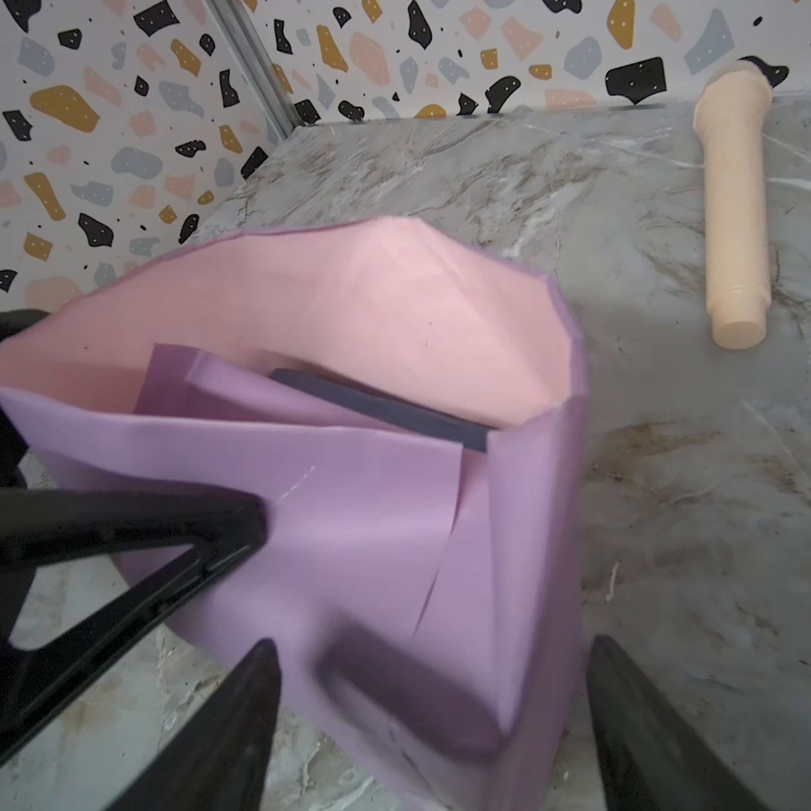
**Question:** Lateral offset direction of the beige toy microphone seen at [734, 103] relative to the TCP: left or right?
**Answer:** right

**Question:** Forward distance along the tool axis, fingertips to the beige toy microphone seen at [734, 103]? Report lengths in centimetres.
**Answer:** about 31.0 cm

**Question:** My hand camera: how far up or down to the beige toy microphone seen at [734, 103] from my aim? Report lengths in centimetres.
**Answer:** up by 11.9 cm

